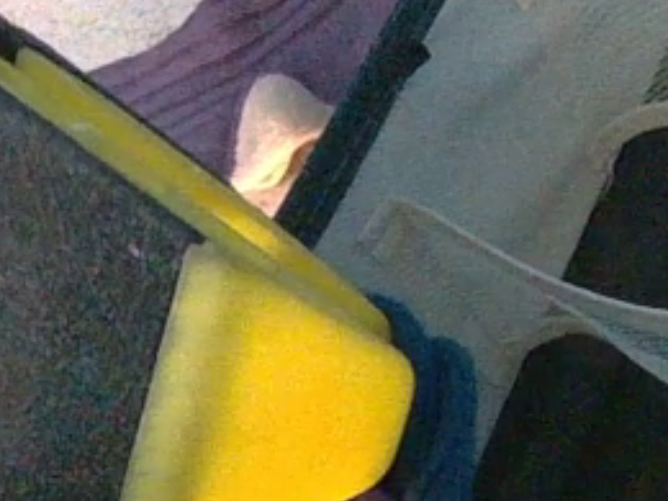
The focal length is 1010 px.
Input: What depth does the camera see pixel <576, 381> at in cm?
Output: 24.0
Input: Find the distance between pixel <42, 368> and the camera. Report lengths in cm.
Output: 8.5
Input: Would you say pixel <533, 461> lies more than 10 cm from where the camera is? (Y/N)
Output: Y.
Input: Estimate how far from the lens pixel <206, 386> is. Report lengths in cm.
Output: 8.8
Input: Please tell me whether pixel <124, 52> or pixel <556, 389> is farther from the camera.
Output: pixel <124, 52>
Input: Looking at this photo, what's the depth of pixel <620, 371> in cm?
Output: 24.0
Input: How far do you reckon pixel <556, 389> is from pixel <124, 52> in cm?
Output: 24.2
